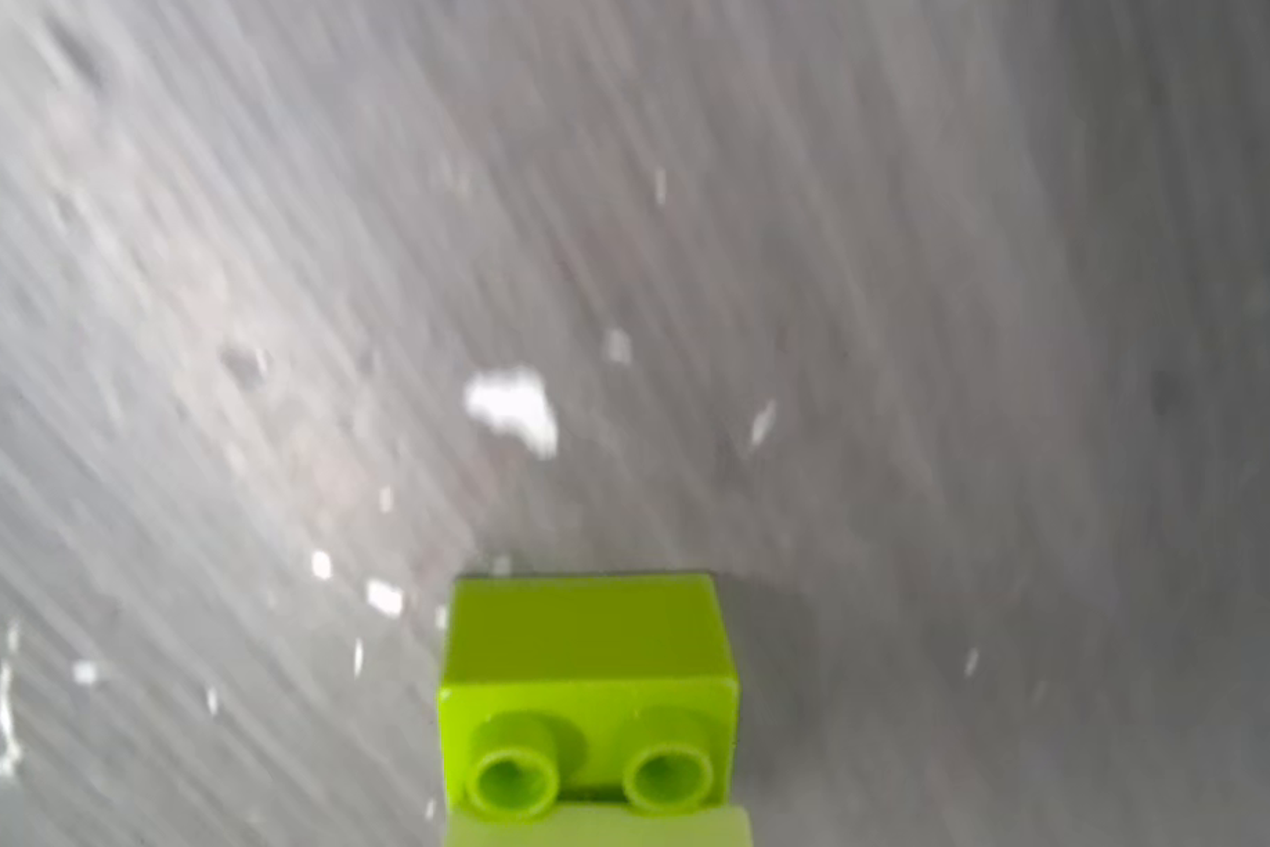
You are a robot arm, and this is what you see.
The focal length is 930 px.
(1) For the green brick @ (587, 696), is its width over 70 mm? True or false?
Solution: False
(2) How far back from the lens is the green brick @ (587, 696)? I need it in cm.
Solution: 9.5
